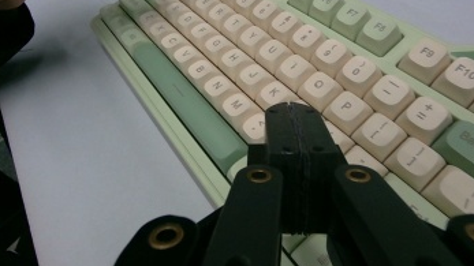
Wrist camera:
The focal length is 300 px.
Query: Who is nearer to the camera, the space bar or the keyboard?
Result: The space bar
